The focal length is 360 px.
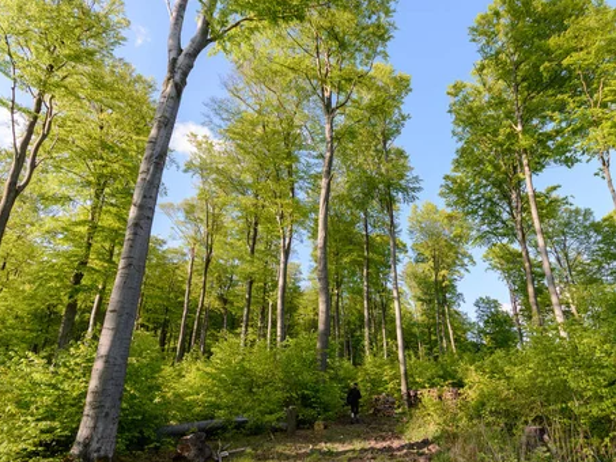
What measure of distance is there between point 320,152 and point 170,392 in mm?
10020

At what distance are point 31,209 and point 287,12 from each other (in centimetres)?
1500

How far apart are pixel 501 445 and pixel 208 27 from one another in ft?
30.5

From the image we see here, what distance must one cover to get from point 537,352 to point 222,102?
14369mm

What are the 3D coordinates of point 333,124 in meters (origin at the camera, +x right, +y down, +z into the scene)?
(1.10, -4.37, 14.73)

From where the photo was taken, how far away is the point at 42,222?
1362cm

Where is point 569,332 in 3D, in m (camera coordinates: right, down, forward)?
(5.29, 2.04, 6.97)

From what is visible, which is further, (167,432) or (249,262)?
(249,262)

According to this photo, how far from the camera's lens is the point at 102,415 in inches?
211

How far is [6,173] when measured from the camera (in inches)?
637

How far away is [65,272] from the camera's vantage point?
40.9 ft

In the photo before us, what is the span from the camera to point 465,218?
17525 mm

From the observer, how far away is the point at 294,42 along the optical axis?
516 inches

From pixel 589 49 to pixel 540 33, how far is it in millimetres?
2092

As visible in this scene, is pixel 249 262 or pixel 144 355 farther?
pixel 249 262

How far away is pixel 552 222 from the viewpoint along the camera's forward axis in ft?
81.9

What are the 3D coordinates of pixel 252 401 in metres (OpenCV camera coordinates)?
(-1.26, 3.97, 8.66)

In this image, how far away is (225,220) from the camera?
19.3 m

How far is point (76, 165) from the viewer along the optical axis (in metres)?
13.0

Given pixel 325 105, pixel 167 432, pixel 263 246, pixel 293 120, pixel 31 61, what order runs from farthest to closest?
pixel 263 246 → pixel 293 120 → pixel 325 105 → pixel 31 61 → pixel 167 432

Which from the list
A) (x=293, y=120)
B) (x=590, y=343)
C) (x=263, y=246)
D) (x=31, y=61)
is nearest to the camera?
(x=590, y=343)

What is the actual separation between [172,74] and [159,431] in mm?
7059

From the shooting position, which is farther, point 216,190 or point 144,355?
point 216,190
